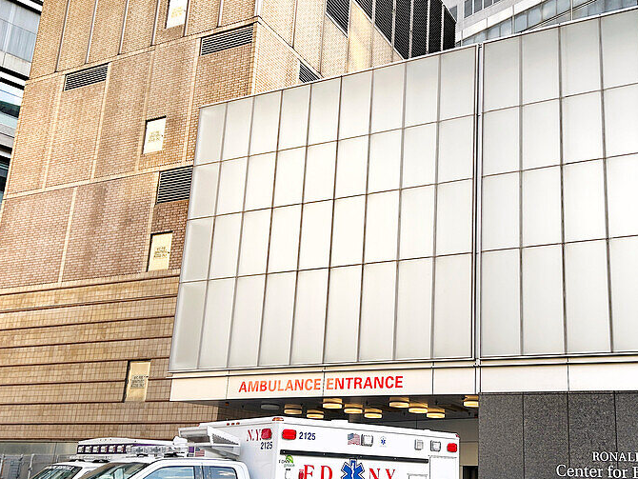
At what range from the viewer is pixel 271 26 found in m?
29.5

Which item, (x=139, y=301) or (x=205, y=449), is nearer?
(x=205, y=449)

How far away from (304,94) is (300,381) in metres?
8.74

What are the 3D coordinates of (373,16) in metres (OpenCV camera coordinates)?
(2.70, -10.87, 37.48)

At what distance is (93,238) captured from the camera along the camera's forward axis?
2987cm

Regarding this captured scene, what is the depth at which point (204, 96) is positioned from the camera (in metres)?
29.0

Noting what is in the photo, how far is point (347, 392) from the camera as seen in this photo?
1939cm

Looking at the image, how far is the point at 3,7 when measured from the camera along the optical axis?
49397mm

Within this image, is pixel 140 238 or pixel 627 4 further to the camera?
pixel 627 4

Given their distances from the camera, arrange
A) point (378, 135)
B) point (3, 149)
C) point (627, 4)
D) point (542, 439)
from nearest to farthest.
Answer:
point (542, 439) → point (378, 135) → point (627, 4) → point (3, 149)

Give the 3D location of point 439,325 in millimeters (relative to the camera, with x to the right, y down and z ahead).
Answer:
(2985, 2125, 18670)

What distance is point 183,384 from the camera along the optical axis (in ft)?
72.9

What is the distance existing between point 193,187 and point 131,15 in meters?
12.2

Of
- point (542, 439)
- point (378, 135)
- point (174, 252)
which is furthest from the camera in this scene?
point (174, 252)

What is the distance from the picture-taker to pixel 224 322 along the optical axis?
72.3 ft

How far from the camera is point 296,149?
75.2ft

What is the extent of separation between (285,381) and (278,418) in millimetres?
8477

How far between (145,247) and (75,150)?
6.59 meters

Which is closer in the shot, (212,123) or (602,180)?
(602,180)

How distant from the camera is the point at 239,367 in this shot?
836 inches

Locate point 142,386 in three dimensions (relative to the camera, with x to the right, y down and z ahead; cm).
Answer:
(-600, 502, 2650)

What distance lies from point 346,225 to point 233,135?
5.55m

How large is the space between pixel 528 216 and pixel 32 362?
66.3 feet
